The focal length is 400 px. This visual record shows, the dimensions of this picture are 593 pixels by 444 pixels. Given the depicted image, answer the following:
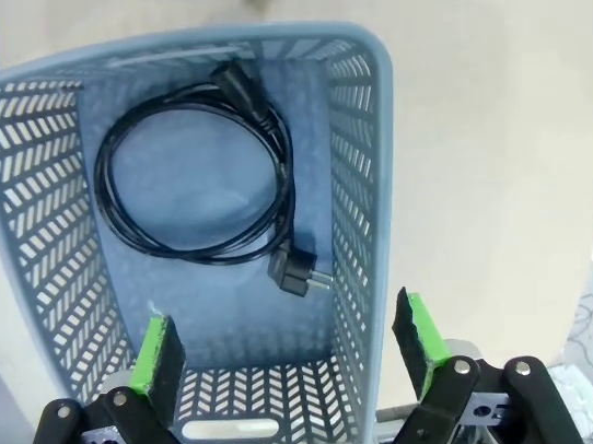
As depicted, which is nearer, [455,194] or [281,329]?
[455,194]

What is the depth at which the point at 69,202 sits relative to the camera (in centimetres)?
26.6

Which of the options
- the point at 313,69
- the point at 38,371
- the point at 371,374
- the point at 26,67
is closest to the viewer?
the point at 26,67

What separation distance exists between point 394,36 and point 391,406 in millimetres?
394

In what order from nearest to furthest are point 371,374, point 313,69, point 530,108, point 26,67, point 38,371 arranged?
1. point 26,67
2. point 371,374
3. point 313,69
4. point 530,108
5. point 38,371

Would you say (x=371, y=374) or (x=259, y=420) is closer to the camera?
(x=371, y=374)

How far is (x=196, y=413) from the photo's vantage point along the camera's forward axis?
0.321 meters

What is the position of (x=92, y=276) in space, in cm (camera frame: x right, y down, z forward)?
(-16.8, 4.5, 29.6)

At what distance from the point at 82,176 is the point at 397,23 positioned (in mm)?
278

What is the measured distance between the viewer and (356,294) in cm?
26.2

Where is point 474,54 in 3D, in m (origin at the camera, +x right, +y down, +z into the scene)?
(0.148, -0.139, 0.287)

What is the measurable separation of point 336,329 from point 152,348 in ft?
0.868

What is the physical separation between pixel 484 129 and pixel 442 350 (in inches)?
10.47

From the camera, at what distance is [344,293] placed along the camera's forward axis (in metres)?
0.308

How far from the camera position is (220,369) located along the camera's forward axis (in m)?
0.377

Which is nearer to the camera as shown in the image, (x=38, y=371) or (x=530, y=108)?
(x=530, y=108)

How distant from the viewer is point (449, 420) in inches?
3.02

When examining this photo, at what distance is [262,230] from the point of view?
0.321m

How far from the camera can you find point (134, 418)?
0.083 meters

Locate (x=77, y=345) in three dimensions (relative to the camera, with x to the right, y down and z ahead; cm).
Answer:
(-16.5, 9.3, 25.8)

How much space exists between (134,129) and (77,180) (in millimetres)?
61

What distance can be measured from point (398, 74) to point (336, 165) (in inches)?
3.54

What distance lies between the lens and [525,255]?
14.36 inches
